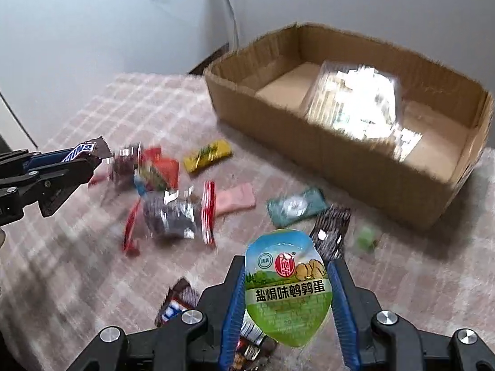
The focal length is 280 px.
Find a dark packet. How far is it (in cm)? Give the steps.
Position in the image: (330, 228)
Edges: (311, 231), (344, 237)
Size in the image = sqrt((344 - 311)^2 + (237 - 231)^2) = 34 px
Real size ≈ 2.4 cm
Distance from the camera = focal length * real size / size in the image = 280 * 2.4 / 34 = 19.8 cm
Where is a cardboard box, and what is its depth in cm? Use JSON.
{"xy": [258, 84], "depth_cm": 31.8}
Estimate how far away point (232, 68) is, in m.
0.28
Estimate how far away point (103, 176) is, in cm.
26.6
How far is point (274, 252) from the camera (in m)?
0.11
